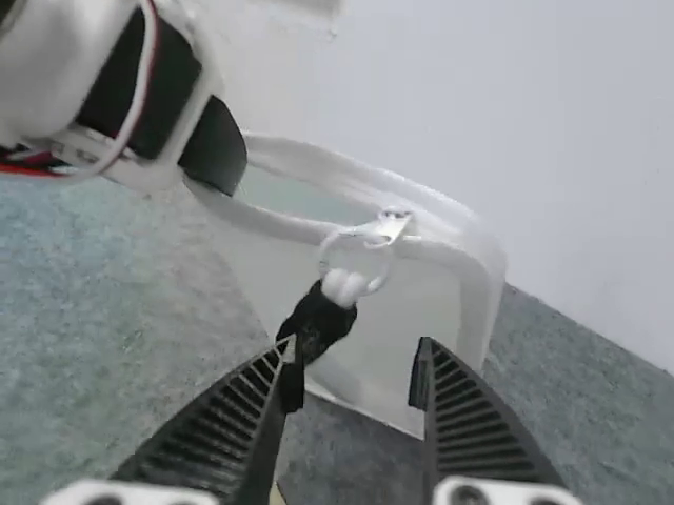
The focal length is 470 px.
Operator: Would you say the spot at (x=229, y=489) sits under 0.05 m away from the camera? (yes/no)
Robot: No
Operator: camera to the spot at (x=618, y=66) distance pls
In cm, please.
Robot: The depth is 38.7 cm.
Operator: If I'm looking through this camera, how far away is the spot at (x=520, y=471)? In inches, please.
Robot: Roughly 3.1 in.
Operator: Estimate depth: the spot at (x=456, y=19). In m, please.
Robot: About 0.473 m from the camera.
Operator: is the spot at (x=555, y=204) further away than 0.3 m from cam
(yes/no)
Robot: Yes
